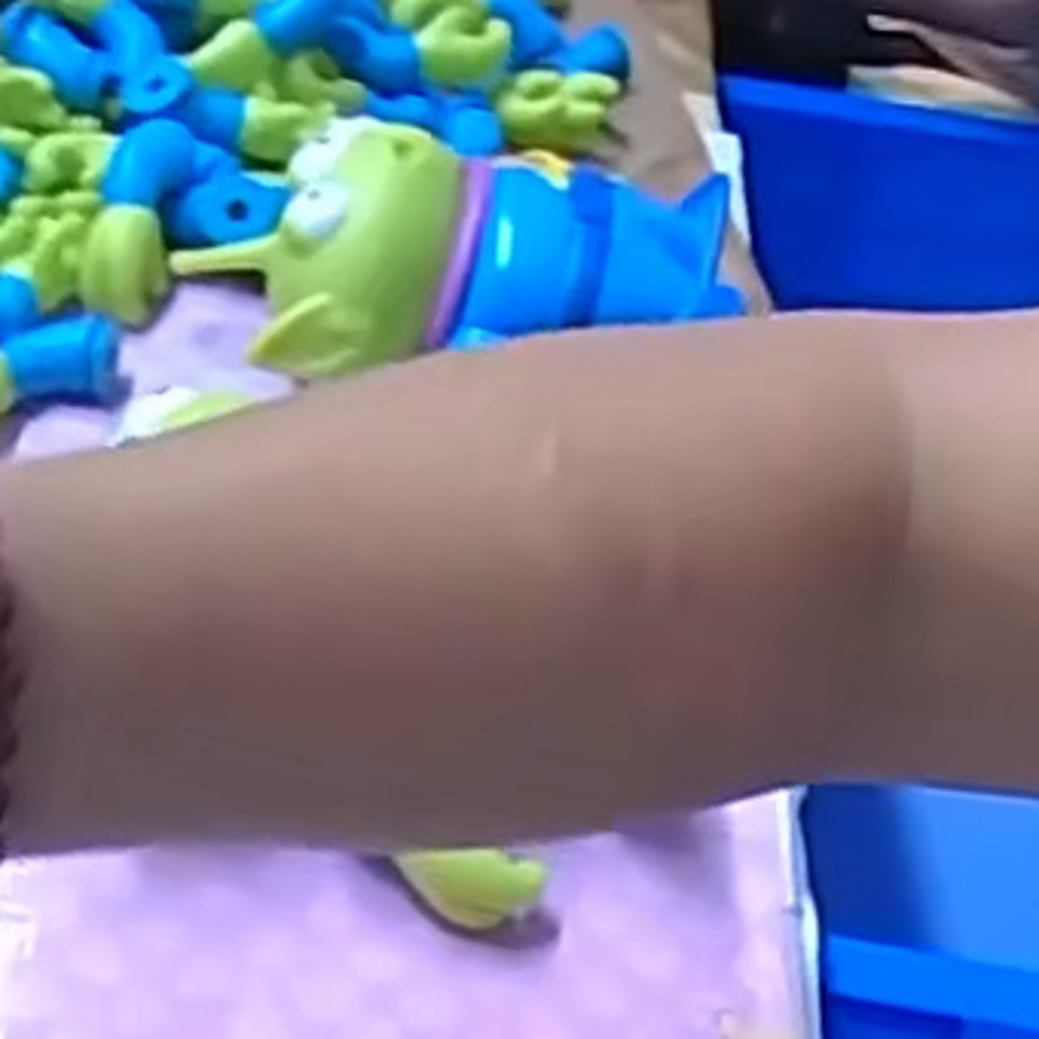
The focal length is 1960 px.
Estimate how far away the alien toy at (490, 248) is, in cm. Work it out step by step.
Endpoints: (171, 270), (730, 184)
True span ≈ 15.8 cm
Span in pixels = √((730 - 171)² + (270 - 184)²) = 566 px
Depth = focal length · true span / span in pixels = 1960 · 15.8 / 566 = 54.7 cm
